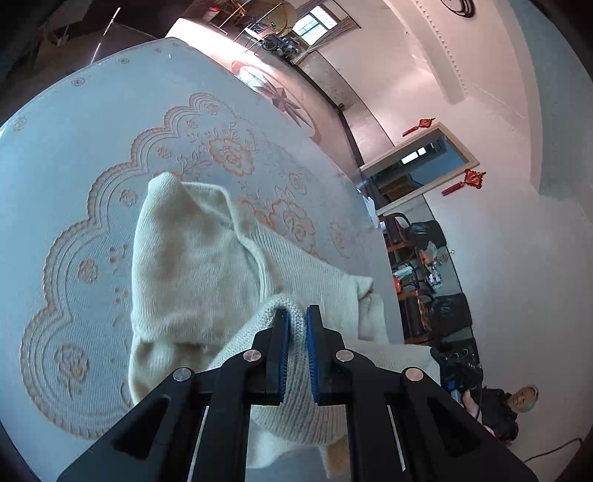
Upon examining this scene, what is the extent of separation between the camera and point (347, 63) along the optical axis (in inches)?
183.75

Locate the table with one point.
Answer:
(74, 148)

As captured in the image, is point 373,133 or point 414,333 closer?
point 414,333

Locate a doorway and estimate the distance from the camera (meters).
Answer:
[418,163], 4.033 meters

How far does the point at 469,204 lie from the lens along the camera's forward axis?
2774mm

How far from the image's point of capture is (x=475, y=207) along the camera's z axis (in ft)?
8.801

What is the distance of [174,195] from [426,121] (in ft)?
17.513

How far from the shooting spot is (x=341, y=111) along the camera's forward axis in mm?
5986

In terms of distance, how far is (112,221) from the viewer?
6.40 inches

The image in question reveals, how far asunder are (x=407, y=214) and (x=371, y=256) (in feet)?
11.409

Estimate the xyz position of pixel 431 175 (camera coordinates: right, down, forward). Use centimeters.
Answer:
(257.0, -144.5, 364.5)

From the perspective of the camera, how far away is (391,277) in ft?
2.338

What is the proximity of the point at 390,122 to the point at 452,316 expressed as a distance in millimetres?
4459

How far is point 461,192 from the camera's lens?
9.600 ft

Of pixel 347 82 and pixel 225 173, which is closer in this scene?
pixel 225 173

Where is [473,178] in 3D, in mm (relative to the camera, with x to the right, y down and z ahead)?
(2915, -1209, 2797)

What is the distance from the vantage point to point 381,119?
474.0 cm

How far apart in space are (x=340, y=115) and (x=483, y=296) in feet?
19.755

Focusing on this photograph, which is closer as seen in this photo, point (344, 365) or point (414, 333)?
point (344, 365)
